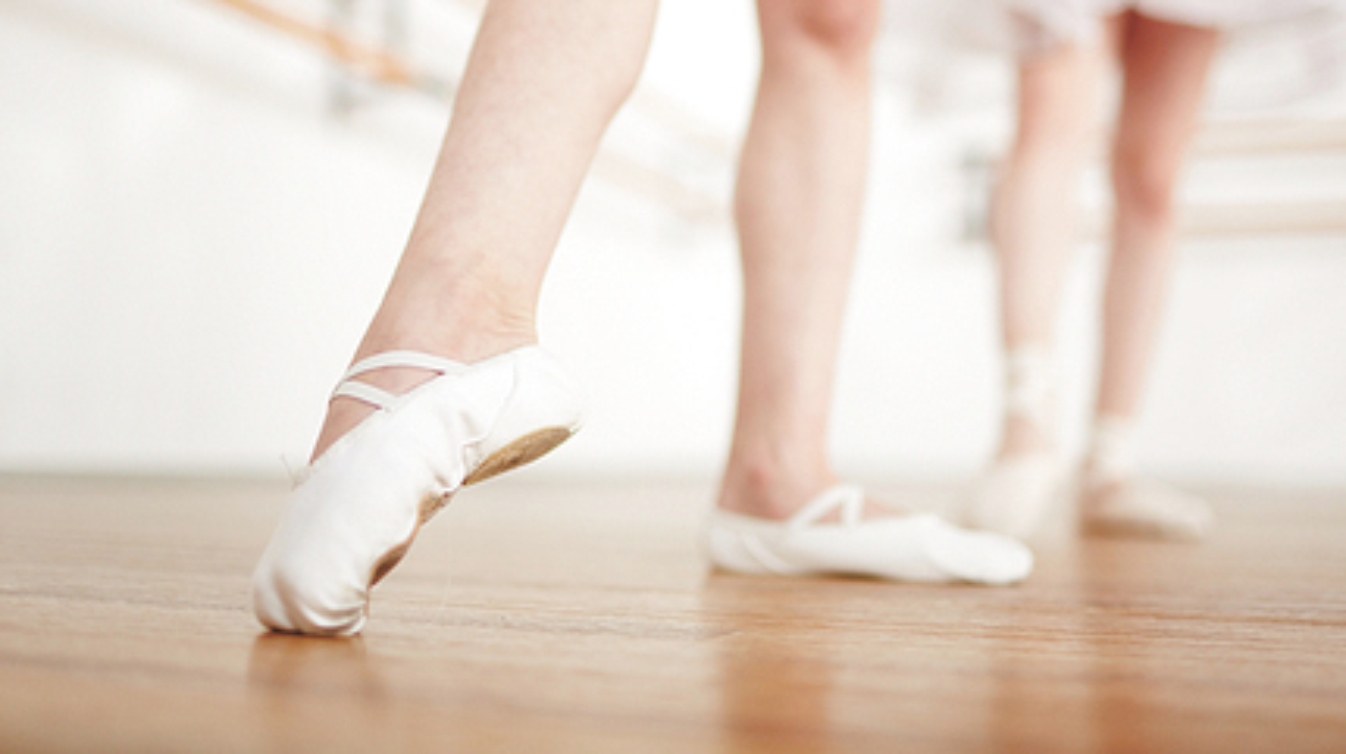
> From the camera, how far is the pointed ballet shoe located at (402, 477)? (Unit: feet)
approximately 2.3 ft
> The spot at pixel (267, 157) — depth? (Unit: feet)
approximately 7.0 ft
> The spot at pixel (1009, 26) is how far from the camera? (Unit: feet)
approximately 5.3 ft
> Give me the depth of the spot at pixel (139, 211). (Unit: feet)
approximately 6.3 ft
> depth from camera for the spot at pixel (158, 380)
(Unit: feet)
approximately 6.3 ft
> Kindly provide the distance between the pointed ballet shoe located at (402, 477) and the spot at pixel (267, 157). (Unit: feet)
approximately 5.0 ft
